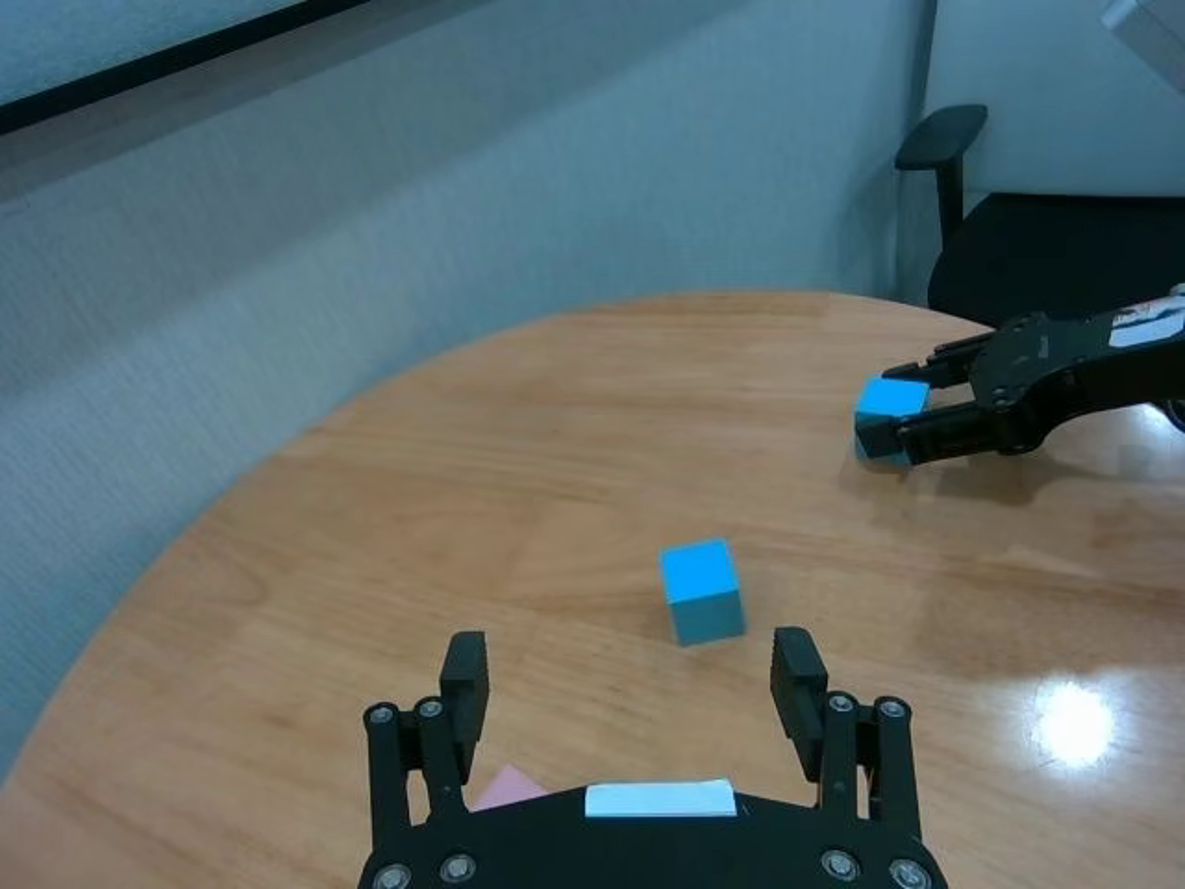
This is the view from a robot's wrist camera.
### What does the light blue block at (700, 584) measure lengthwise? Reply in plain English.
0.041 m, roughly.

### Does the light blue block at (700, 584) measure wider than 0.01 m across? Write 1 for yes and 0 for no.
1

### Guess how far the light blue block at (700, 584) is from the lens. Reply in plain English.
Depth: 0.303 m.

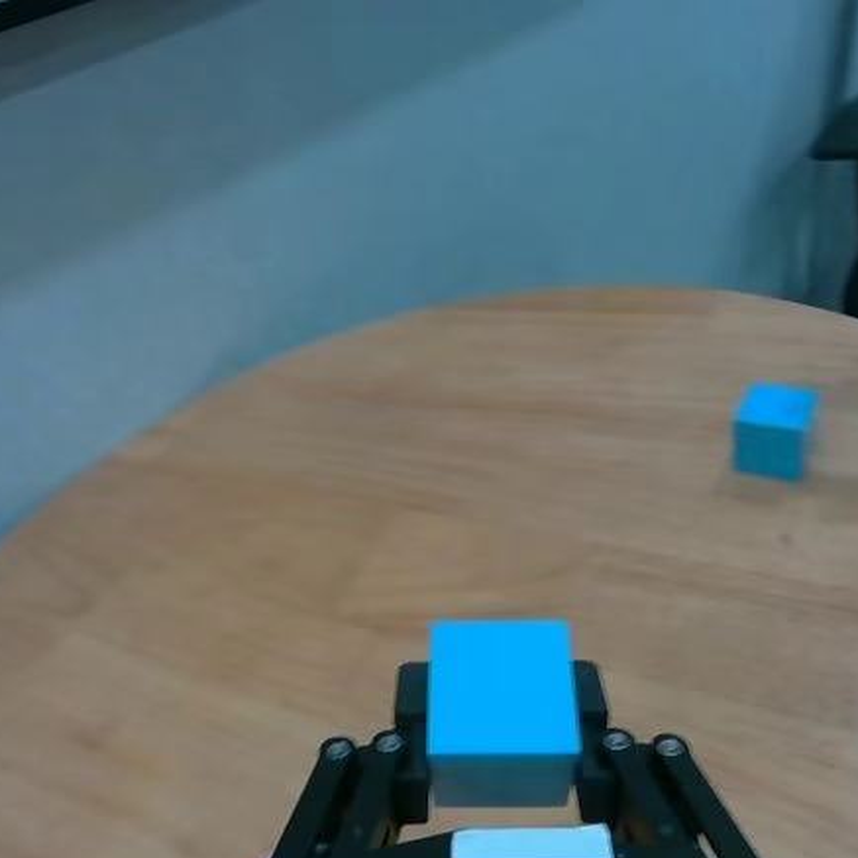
### Guess how far the light blue block at (503, 715) is from the lens. Reply in plain English.
Depth: 0.149 m.

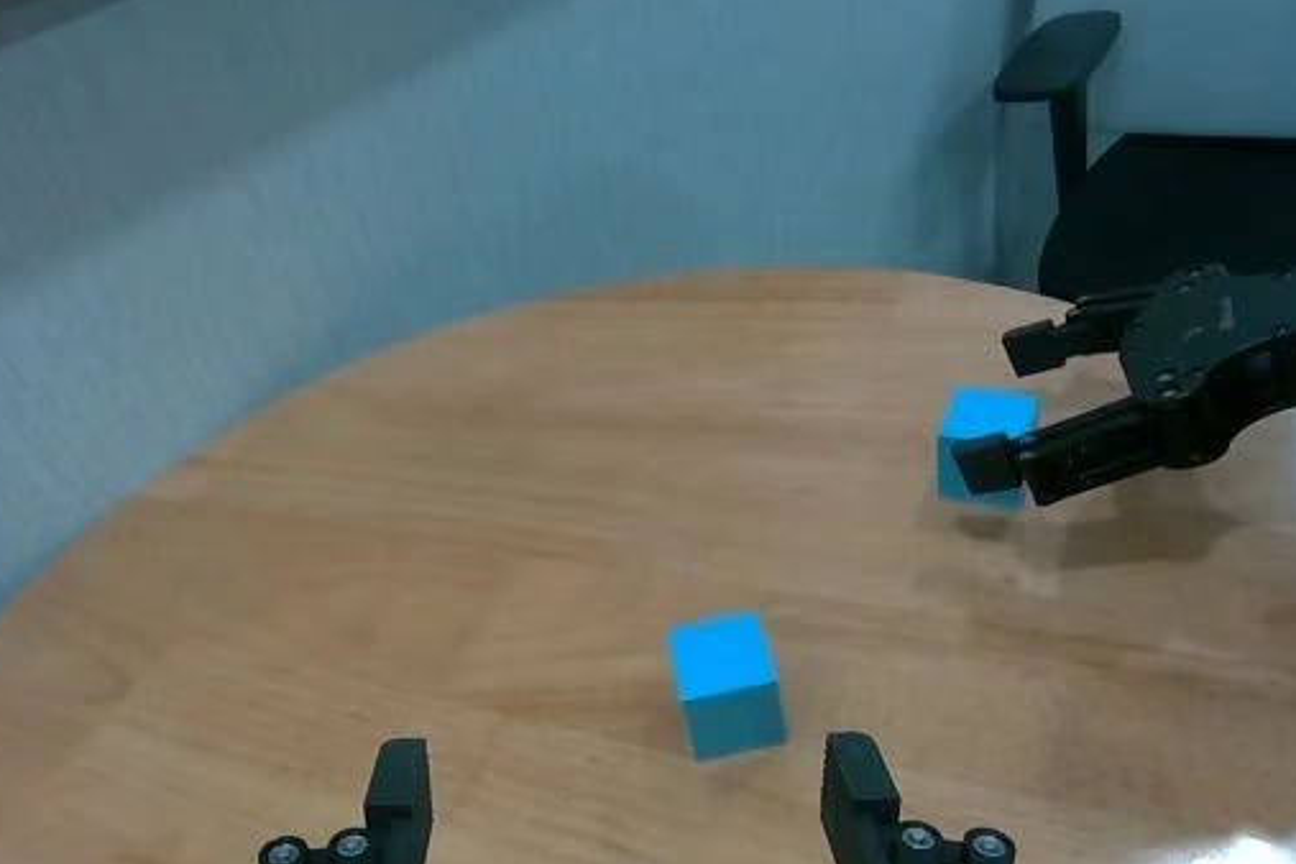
### Guess how far the light blue block at (724, 671) is from the lens. Reply in plain English.
Depth: 0.304 m.

